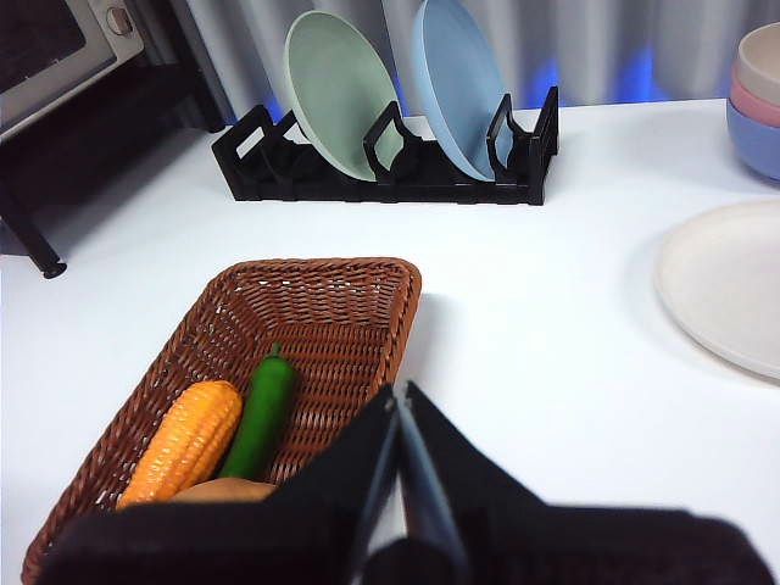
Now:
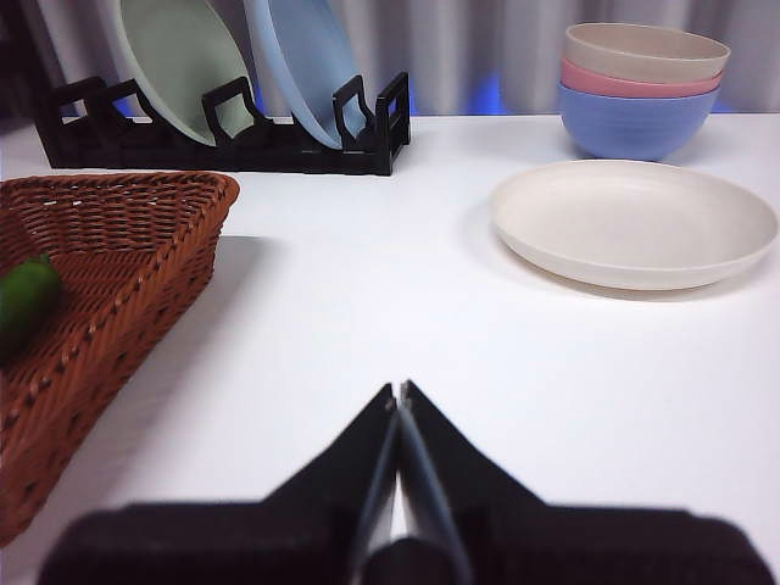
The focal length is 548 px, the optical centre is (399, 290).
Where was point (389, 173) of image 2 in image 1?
[541, 202]
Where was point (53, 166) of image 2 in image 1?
[236, 198]
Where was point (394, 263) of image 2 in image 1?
[559, 329]
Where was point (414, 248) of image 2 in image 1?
[577, 308]
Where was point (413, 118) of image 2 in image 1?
[560, 116]
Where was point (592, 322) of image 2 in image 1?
[763, 416]
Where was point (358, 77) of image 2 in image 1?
[507, 96]
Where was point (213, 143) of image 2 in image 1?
[374, 178]
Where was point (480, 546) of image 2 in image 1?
on the gripper
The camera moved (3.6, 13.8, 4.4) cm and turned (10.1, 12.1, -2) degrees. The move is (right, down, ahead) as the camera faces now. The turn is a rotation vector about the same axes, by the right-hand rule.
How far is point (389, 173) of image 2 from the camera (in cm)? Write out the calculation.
Same point in image 1: (541, 202)
Lens distortion: small
Corrected for the turn = (541, 202) rotated by (-10.1, -12.1, 2) degrees = (422, 304)
Disparity in y = 304 - 173 = 131 px
Pixels from centre = 304 - 290 = 14 px
Depth = (focal length · move down - pixels from centre · move ahead) / disparity = (548 · 13.8 - 14 · 4.4) / 131 = (7562.4 - 61.6) / 131 = 7500.8 / 131 = 57.3 cm
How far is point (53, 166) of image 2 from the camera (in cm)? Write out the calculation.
Same point in image 1: (236, 198)
Lens distortion: small
Corrected for the turn = (236, 198) rotated by (-10.1, -12.1, 2) degrees = (105, 284)
Disparity in y = 284 - 166 = 118 px
Pixels from centre = 284 - 290 = -6 px
Depth = (focal length · move down - pixels from centre · move ahead) / disparity = (548 · 13.8 - (-6) · 4.4) / 118 = (7562.4 - (-26.4)) / 118 = 7588.8 / 118 = 64.3 cm
